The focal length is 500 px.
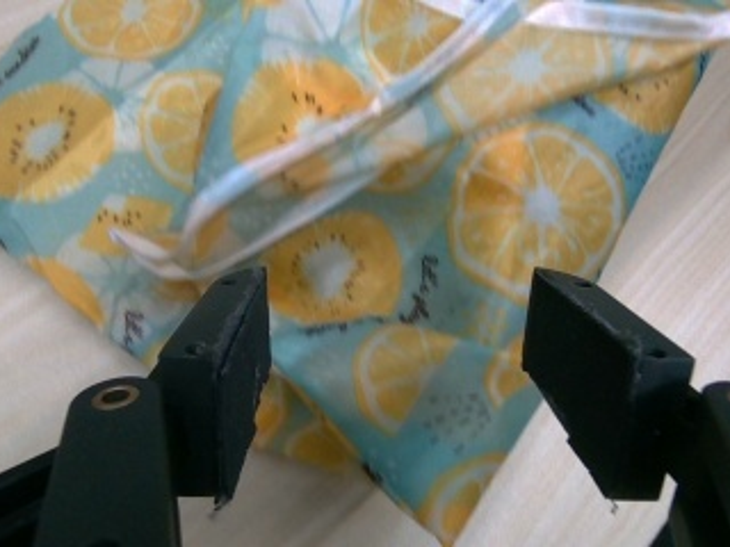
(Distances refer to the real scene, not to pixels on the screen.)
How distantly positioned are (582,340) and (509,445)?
0.171 ft

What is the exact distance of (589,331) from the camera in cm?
8.1

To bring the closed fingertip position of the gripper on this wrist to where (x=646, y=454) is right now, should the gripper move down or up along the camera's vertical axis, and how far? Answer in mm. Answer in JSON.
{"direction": "down", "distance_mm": 20}

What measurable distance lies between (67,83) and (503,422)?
7.44 inches

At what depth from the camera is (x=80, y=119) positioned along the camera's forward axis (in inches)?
6.87

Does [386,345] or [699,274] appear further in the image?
[699,274]

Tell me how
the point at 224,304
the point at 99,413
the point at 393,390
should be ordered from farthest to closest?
1. the point at 393,390
2. the point at 224,304
3. the point at 99,413

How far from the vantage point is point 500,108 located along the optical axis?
0.144m

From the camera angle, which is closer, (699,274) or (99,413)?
(99,413)

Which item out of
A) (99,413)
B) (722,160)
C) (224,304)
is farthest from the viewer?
(722,160)

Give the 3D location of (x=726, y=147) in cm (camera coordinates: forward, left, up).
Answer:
(22.9, -16.6, 5.8)

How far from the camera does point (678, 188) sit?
0.216 m

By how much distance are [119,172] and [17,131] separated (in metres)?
0.039

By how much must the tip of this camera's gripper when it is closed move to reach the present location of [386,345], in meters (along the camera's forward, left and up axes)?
(0.019, 0.002, -0.013)

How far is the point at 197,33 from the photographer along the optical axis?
0.652 ft

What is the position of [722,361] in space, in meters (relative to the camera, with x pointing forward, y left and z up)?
(0.187, -0.134, -0.033)

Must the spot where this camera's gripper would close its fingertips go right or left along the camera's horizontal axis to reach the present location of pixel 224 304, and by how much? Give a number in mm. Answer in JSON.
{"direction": "left", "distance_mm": 32}

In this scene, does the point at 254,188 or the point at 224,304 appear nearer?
the point at 224,304

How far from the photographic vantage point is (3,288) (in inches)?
6.36

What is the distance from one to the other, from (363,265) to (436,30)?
75 millimetres

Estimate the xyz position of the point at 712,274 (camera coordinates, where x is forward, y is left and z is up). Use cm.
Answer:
(20.2, -14.1, 0.0)

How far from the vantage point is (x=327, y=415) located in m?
0.128

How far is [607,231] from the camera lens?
14.5 cm

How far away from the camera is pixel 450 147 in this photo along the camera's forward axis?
14.5 centimetres

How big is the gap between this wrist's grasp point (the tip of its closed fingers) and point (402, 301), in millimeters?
35

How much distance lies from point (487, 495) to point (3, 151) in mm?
201

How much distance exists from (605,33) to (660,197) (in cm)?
9.3
